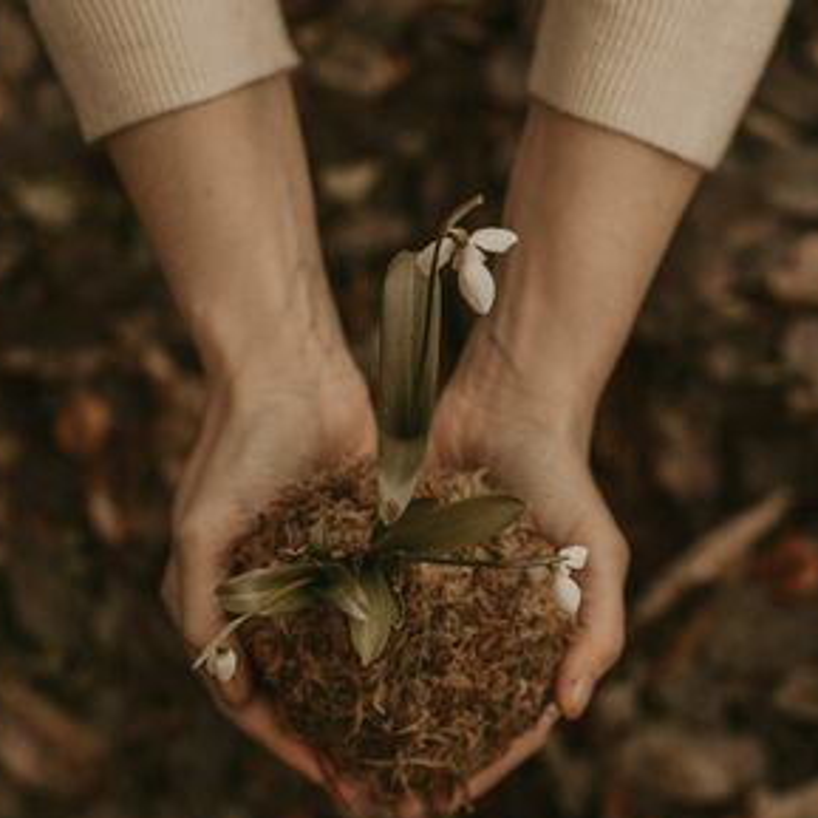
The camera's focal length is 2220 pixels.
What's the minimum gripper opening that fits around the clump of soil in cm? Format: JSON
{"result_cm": 10.8}
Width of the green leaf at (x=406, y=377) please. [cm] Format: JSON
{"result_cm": 1.8}
